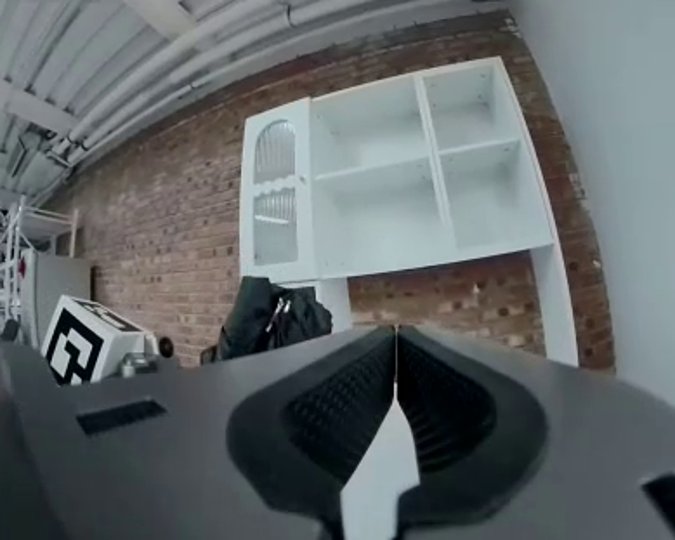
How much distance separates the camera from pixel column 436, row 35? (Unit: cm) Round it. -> 91
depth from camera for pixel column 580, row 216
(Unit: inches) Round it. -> 28
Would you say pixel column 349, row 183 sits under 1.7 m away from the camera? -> yes
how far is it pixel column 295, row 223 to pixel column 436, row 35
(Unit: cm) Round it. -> 118
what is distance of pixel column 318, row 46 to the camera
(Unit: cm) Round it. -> 116
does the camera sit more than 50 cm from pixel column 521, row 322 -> yes
